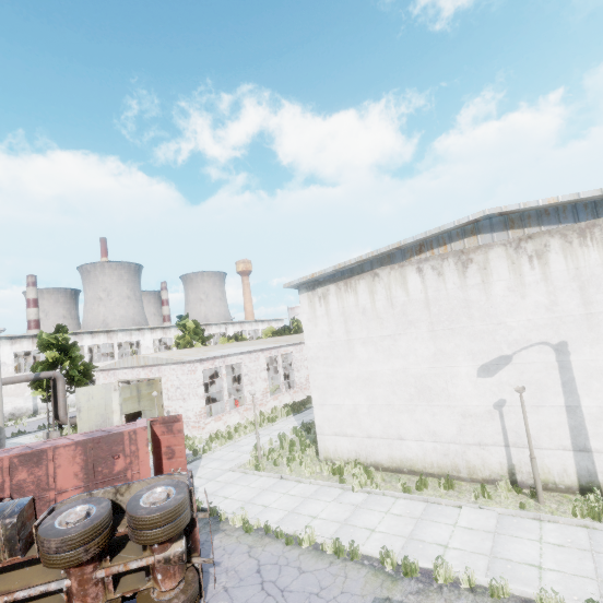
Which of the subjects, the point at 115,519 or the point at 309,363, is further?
the point at 309,363

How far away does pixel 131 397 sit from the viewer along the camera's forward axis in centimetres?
2276

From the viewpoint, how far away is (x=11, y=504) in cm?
754

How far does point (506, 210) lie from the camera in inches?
429

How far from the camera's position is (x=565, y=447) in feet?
34.6

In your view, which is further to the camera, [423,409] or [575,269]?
[423,409]

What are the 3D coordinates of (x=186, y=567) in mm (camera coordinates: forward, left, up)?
(8279, 2677, -6205)

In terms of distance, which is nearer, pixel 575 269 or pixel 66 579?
pixel 66 579

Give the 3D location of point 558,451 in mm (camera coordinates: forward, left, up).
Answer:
(10645, -7870, -4596)

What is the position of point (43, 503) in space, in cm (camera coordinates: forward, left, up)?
(1165, 844, -660)

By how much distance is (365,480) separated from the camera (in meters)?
13.0

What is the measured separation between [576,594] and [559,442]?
184 inches

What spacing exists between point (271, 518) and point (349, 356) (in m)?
6.46

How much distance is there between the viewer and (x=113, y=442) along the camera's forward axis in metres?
12.7

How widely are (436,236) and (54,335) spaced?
32184 mm

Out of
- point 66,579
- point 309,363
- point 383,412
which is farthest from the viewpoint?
point 309,363

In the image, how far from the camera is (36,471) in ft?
38.4

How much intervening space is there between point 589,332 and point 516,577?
687cm

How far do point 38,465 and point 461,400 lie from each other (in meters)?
14.4

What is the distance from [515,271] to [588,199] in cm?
273

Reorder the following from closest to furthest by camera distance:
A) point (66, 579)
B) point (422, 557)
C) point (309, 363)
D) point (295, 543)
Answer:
point (66, 579)
point (422, 557)
point (295, 543)
point (309, 363)

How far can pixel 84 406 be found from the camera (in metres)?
26.0

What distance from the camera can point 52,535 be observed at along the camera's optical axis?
6.79m
